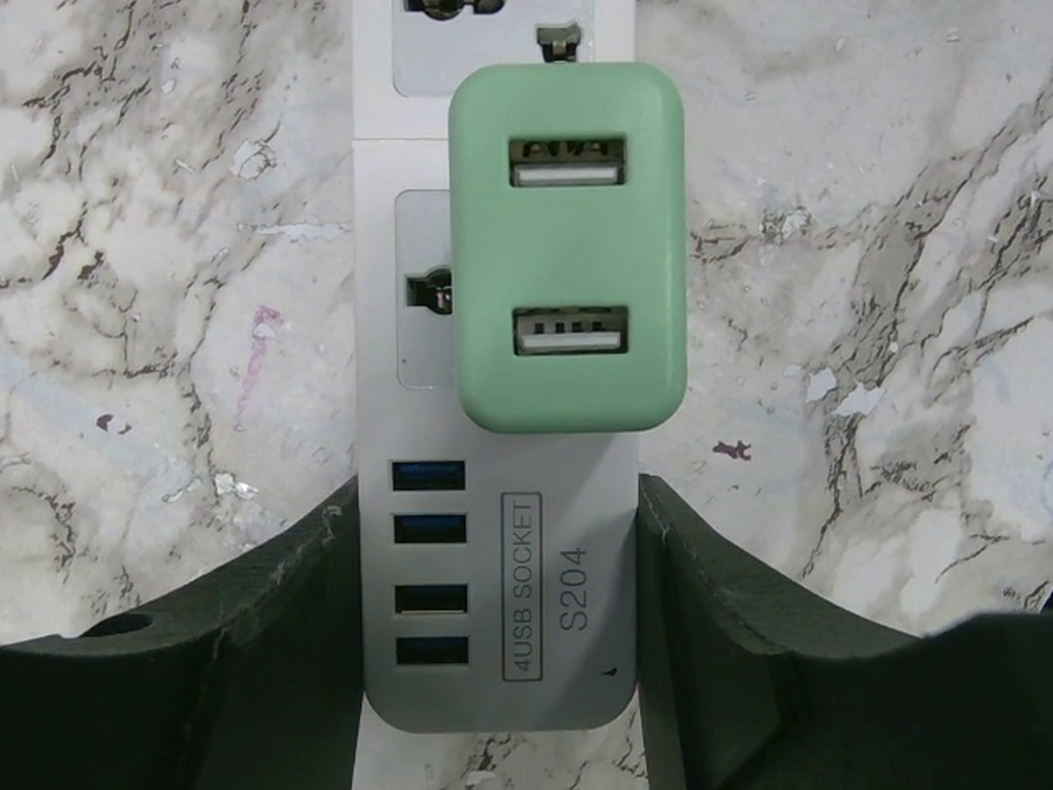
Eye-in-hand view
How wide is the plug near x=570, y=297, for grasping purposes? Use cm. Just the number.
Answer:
2.7
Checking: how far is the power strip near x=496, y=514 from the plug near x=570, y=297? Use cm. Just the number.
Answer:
5.1
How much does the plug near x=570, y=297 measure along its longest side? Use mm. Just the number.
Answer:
44
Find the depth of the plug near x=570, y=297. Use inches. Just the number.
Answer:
3.4
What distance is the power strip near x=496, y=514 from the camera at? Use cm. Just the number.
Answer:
12.4
